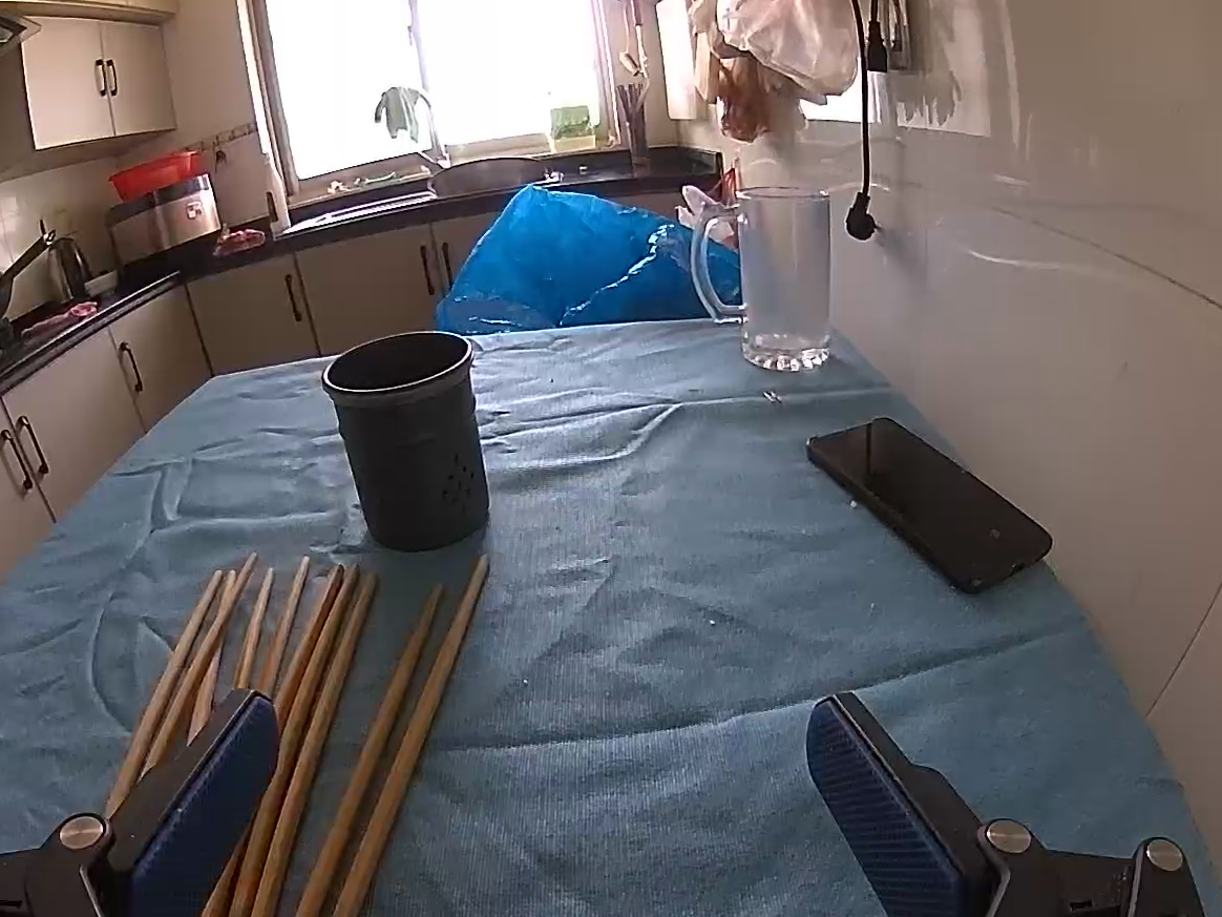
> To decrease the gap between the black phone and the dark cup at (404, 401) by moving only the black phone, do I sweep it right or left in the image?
left
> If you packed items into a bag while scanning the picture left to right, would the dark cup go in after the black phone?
no
